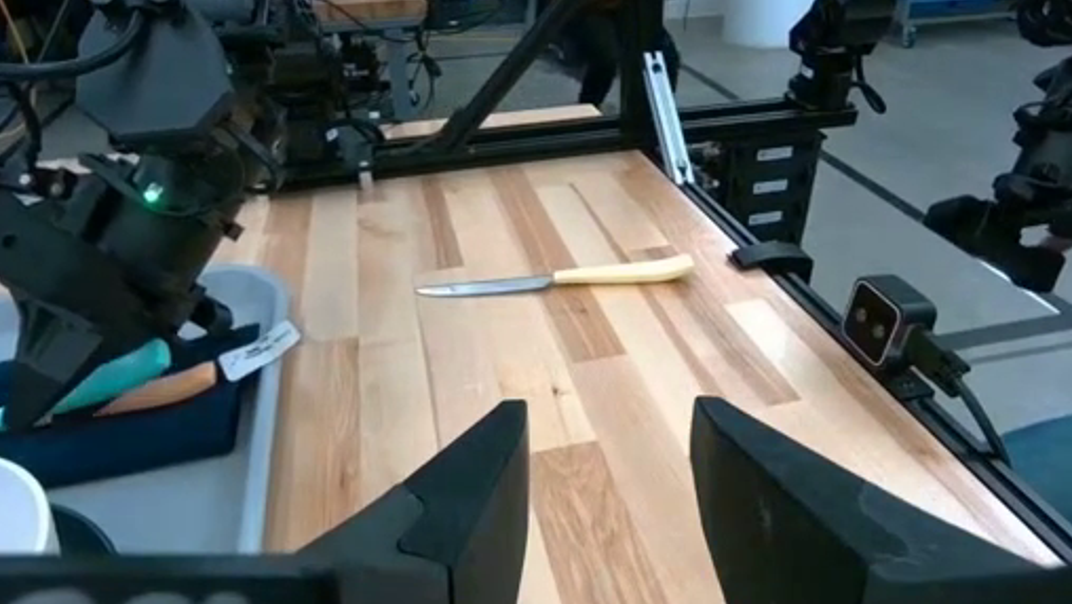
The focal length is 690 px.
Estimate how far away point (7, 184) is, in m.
0.342
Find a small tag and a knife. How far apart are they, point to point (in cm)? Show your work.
Small tag: at (256, 355), depth: about 42.7 cm
Knife: at (659, 271), depth: about 53.9 cm
Difference in the image plane: about 27.6 cm
Depth difference = 53.9 - 42.7 = 11.2 cm
Total distance = sqrt(difference in the image plane^2 + depth difference^2) = sqrt(27.6^2 + 11.2^2) = 29.8 cm
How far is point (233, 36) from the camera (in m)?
0.347
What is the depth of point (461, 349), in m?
0.476
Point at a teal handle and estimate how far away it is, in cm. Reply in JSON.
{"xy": [119, 381], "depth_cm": 38.6}
